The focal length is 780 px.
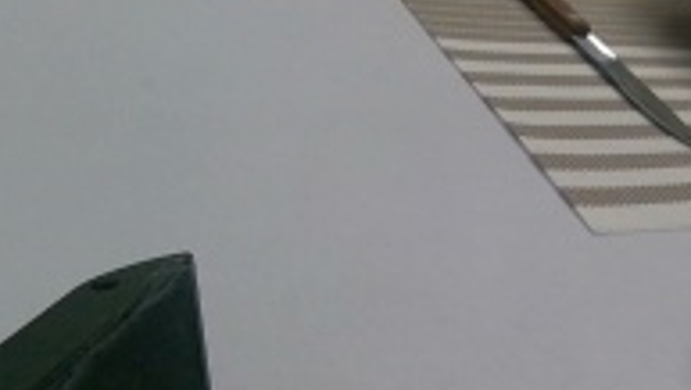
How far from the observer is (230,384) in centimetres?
18.1

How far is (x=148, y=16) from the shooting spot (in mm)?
343

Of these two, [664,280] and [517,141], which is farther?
[517,141]

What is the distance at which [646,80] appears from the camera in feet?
1.181

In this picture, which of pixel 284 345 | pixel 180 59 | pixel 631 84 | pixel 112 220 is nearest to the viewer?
pixel 284 345

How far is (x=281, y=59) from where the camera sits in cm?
32.6

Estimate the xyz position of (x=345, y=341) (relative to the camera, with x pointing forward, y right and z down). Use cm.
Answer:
(19.4, 0.0, 3.7)

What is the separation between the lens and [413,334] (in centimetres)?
19.9

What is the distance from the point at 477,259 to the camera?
8.98 inches

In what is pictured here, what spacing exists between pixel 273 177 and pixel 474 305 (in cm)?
8.0

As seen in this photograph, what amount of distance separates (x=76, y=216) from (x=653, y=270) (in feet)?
0.555

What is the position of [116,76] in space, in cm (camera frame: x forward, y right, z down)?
(29.7, -7.8, -4.1)

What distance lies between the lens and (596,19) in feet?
1.374

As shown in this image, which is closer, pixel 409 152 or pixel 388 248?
pixel 388 248

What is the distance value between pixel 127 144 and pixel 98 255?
2.20 inches

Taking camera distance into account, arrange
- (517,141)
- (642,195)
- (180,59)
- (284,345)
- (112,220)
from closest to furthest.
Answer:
(284,345)
(112,220)
(642,195)
(517,141)
(180,59)

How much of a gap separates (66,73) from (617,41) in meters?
0.260

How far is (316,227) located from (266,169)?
0.033 m

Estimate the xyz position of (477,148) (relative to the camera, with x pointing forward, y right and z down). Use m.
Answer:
(0.283, 0.049, -0.017)

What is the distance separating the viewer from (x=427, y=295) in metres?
0.212

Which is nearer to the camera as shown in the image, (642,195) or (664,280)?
(664,280)

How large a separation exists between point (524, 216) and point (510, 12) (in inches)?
7.61

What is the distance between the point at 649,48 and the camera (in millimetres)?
396
